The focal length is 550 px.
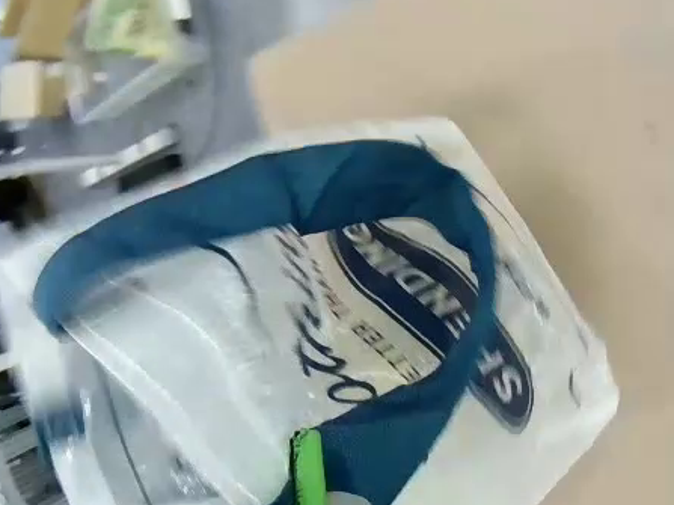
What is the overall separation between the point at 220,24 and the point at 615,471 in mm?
1529

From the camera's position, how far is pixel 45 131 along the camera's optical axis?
1936mm

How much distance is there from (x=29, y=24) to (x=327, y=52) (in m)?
1.478

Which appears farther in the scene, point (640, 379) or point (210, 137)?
point (210, 137)

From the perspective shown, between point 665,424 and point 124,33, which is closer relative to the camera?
point 665,424

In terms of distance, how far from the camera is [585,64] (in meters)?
0.360

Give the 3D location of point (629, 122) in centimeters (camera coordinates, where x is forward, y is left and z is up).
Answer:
(35.1, -21.2, 9.7)

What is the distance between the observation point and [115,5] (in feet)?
4.438

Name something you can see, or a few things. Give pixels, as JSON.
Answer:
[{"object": "oval logo", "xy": [424, 305]}, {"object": "navy strap", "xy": [410, 410]}]

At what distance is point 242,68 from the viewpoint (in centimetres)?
150.2

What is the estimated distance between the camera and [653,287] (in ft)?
1.178

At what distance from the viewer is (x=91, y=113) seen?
1.676m

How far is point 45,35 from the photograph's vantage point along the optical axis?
1.496m

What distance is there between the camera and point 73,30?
156.1 centimetres

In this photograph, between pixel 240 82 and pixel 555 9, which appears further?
pixel 240 82

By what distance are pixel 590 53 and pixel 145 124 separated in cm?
162.3

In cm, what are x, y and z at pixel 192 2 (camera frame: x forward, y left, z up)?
(155.0, 43.8, 79.1)

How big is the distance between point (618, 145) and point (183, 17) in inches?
56.60
